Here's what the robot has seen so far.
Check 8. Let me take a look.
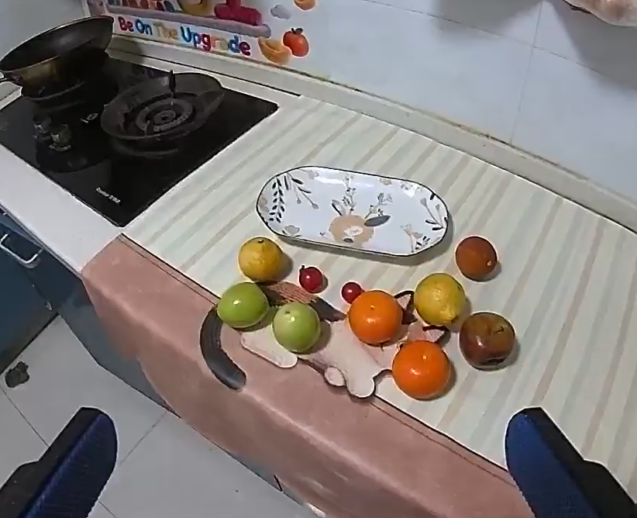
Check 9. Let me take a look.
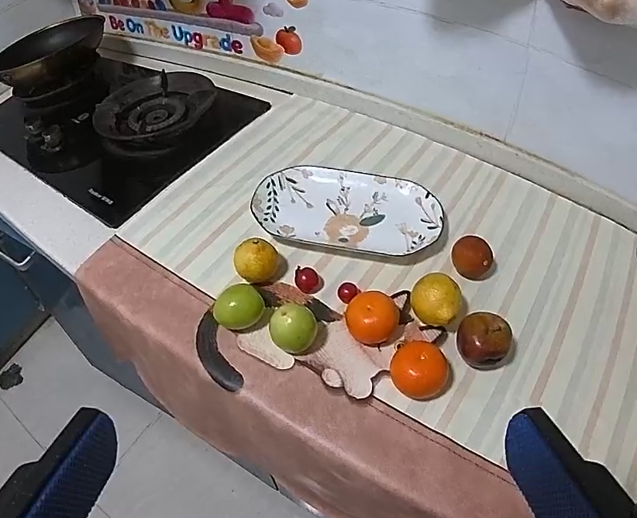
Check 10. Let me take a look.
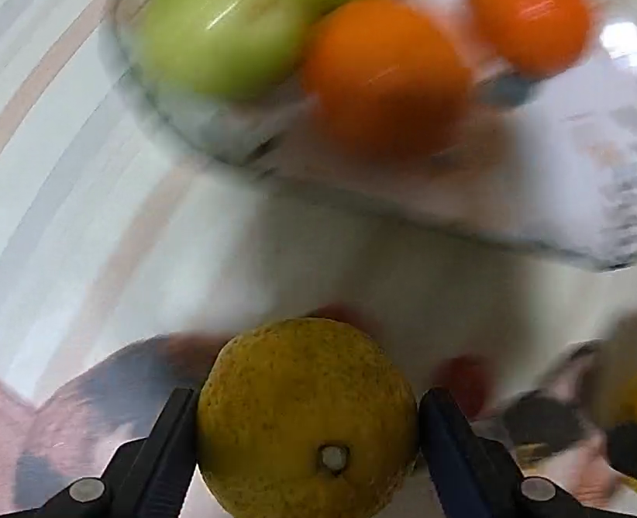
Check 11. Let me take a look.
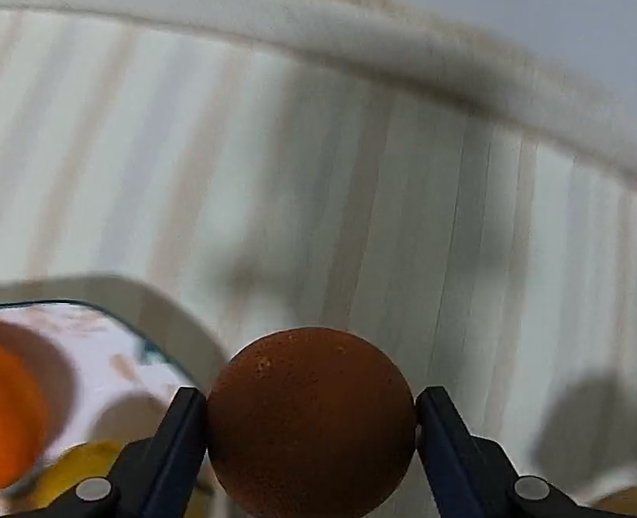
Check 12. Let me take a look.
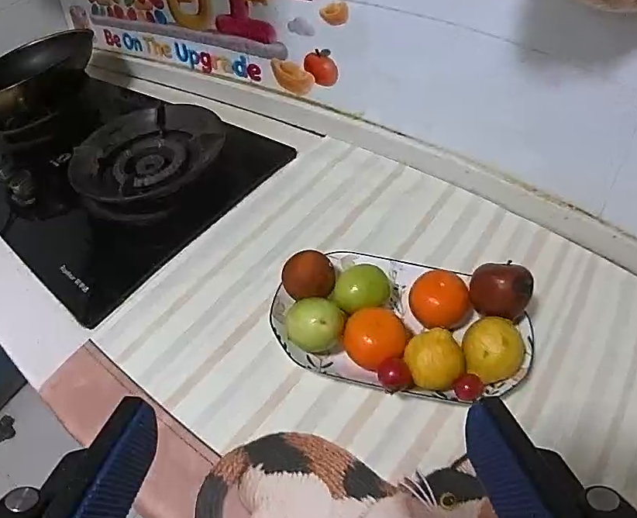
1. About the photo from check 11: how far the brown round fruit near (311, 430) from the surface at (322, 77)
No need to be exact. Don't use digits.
Two hundred nine millimetres
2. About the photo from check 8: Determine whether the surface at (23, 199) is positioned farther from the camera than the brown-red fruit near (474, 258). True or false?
True
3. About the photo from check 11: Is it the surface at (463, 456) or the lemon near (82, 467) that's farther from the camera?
The lemon near (82, 467)
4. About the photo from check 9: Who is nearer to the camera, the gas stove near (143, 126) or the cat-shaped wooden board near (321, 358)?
The cat-shaped wooden board
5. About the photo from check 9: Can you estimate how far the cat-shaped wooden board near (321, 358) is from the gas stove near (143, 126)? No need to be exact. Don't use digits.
Five hundred ninety-two millimetres
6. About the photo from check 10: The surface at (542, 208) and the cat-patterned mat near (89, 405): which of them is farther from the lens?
The surface at (542, 208)
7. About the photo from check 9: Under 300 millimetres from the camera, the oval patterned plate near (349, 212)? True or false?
False
